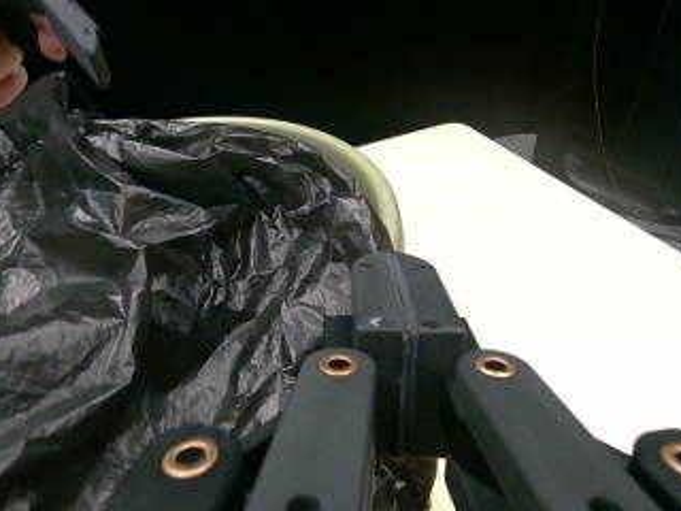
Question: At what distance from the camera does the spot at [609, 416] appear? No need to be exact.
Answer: About 12 in

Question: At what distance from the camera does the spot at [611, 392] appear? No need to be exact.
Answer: About 13 in

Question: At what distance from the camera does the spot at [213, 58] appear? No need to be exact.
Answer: About 44 in

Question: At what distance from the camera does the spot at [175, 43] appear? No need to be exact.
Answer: About 42 in

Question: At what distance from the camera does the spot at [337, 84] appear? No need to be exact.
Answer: About 50 in

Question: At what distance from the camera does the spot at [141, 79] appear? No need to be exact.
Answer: About 43 in

